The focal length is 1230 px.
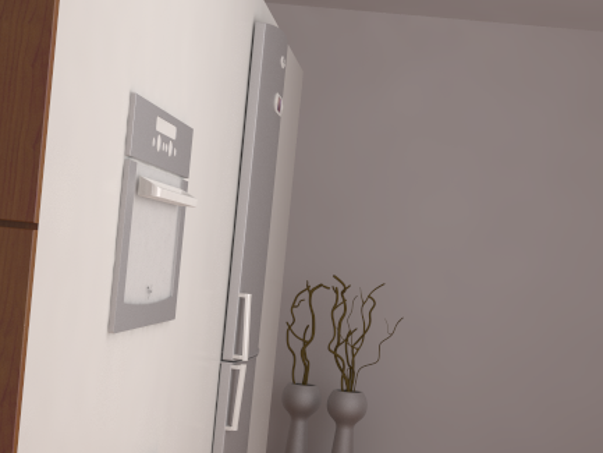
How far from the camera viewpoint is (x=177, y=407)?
124 inches

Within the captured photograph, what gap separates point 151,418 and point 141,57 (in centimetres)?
87

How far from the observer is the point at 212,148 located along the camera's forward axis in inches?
130

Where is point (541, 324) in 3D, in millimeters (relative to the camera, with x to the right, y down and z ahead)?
(1250, 509, 6402)

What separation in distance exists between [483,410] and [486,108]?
1580 mm

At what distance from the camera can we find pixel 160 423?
116 inches

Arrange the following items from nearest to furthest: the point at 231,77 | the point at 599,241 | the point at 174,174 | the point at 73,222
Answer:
the point at 73,222 < the point at 174,174 < the point at 231,77 < the point at 599,241

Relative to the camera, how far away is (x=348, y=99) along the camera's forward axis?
6.53 meters

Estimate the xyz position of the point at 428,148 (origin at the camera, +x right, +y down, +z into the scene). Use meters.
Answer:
(0.66, -0.41, 6.48)

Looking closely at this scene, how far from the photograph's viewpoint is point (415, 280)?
6466 mm

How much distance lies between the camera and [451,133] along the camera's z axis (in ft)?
21.2

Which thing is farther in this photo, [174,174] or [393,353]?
[393,353]

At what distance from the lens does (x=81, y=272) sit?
2.11 m

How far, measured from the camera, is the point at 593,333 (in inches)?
251

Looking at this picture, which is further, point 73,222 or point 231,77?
point 231,77

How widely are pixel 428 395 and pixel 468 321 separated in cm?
44

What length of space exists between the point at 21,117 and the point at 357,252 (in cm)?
473

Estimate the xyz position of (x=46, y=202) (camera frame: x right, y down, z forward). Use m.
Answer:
(-0.38, -0.04, 1.87)

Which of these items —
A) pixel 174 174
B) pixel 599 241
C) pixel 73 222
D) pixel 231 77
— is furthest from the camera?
pixel 599 241

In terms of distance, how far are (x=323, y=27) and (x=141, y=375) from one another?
13.6 feet

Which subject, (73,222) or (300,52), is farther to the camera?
(300,52)

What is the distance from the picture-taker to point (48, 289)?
6.30 feet

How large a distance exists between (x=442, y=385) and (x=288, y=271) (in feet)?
3.30
